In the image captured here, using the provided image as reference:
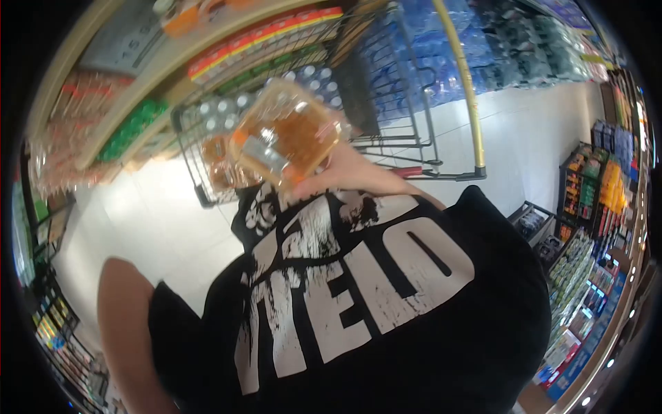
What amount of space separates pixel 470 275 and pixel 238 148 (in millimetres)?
254

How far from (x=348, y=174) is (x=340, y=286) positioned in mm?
127

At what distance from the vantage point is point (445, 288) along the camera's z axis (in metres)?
0.17

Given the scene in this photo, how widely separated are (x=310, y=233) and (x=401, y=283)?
12.4cm

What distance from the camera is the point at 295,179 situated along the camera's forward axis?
0.22 metres

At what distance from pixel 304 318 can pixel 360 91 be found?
2.059 feet

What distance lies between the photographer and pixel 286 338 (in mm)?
175

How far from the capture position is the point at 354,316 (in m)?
0.18

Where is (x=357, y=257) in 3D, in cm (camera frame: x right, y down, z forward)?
(2.1, 4.7, 23.6)

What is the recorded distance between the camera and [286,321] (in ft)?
0.60

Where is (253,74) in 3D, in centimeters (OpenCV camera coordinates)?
(-32.6, -53.7, 63.2)

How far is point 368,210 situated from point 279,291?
152 mm

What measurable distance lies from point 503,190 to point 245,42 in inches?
98.48

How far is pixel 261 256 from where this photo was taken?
25.1 centimetres

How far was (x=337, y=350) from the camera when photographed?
0.16m

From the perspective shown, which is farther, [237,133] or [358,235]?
[358,235]

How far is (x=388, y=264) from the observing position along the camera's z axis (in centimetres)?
21.2

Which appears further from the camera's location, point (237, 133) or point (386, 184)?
point (386, 184)

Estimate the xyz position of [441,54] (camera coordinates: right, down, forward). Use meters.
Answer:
(0.380, -0.596, 0.550)

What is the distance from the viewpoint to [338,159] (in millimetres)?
244
